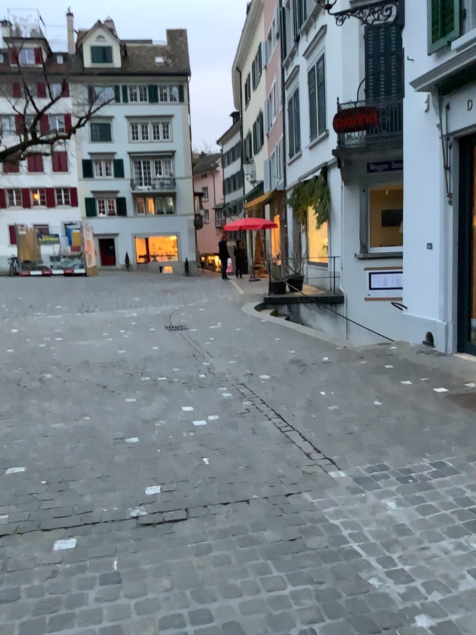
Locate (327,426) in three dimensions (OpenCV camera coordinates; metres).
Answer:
(0.67, 0.86, 3.90)

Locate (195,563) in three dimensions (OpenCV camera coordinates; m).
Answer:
(-0.17, 1.07, 2.22)

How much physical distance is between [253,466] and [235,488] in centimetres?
33

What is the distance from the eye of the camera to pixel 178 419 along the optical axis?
13.6 ft

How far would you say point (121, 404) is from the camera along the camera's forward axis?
4.53m

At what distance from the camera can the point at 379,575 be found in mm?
2123

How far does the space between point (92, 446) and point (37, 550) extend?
1280 millimetres

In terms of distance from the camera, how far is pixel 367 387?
15.8ft

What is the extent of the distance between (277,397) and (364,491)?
1857 mm

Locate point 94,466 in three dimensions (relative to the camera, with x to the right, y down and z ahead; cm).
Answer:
(-88, 96, 325)

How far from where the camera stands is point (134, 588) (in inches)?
81.3

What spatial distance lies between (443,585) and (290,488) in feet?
3.32

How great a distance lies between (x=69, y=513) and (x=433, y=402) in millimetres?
2938

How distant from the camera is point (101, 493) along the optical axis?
113 inches

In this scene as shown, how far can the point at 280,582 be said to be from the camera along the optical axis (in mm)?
2084

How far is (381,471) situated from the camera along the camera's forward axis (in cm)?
310

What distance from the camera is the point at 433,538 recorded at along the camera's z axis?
7.77 ft
